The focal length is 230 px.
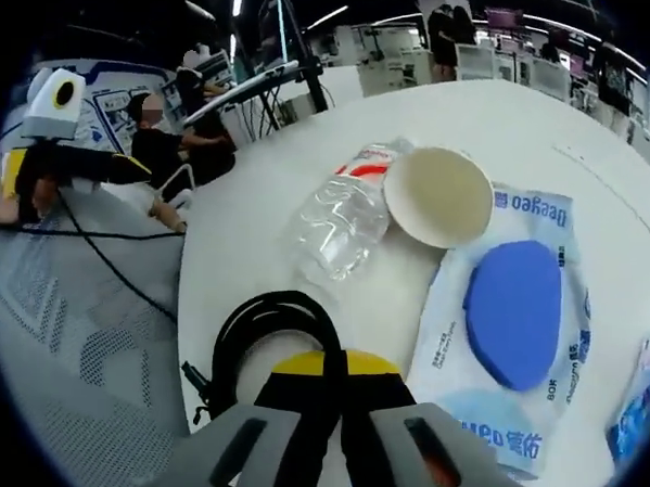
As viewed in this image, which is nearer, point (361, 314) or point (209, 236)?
point (361, 314)

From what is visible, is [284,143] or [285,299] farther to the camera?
[284,143]

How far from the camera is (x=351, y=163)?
0.18 m

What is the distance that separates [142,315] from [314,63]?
661mm

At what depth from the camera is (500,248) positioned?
128 mm

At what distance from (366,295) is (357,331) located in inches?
1.05

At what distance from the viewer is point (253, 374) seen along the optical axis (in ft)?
0.44

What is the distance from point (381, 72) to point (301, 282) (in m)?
5.24

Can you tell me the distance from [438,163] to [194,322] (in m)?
0.24

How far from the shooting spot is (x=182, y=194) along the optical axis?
0.84m

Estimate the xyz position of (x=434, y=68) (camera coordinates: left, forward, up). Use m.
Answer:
(-1.617, 2.428, 2.686)

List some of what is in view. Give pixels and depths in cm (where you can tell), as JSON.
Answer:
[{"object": "person", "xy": [161, 149]}, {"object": "dark stand", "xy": [314, 86], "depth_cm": 53.9}]

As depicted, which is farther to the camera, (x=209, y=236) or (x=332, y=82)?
(x=332, y=82)

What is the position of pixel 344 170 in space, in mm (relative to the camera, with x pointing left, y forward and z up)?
(-15, 169, 56)

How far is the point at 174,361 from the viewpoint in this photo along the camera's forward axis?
176 millimetres

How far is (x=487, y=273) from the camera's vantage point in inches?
4.78

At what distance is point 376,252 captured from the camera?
17.6cm

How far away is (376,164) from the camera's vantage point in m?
0.16
